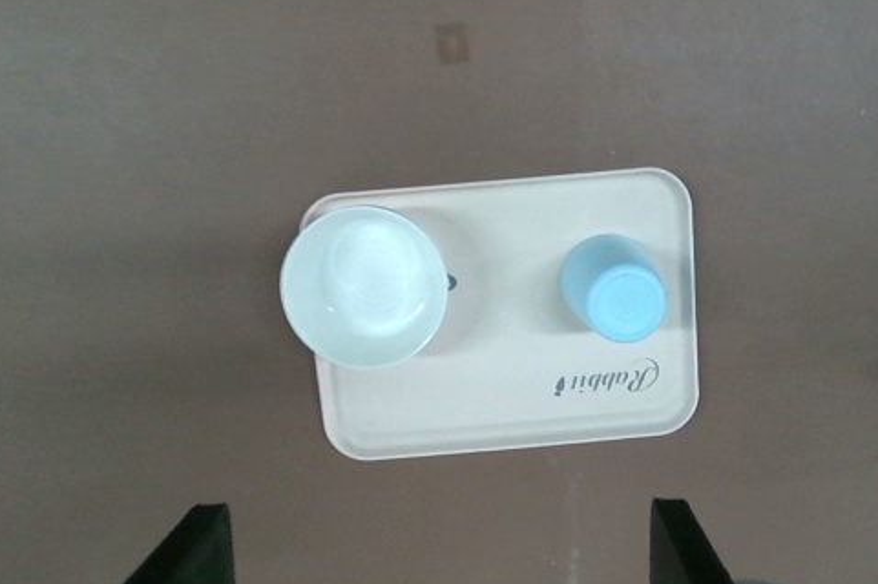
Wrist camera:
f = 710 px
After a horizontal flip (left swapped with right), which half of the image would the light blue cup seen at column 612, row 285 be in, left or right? Left.
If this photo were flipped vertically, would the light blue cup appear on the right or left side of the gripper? Right.
